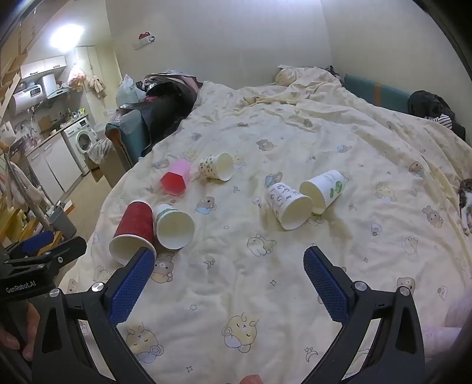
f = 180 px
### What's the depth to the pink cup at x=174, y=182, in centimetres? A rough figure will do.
I'd say 42 centimetres.

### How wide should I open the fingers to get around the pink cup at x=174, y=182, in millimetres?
56 millimetres, roughly.

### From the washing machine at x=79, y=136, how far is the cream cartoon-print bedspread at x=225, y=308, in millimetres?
Somewhere around 3020 millimetres.

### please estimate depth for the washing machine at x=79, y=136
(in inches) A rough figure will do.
Somewhere near 76 inches.

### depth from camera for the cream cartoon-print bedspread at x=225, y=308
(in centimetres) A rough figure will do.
It's about 22 centimetres away.

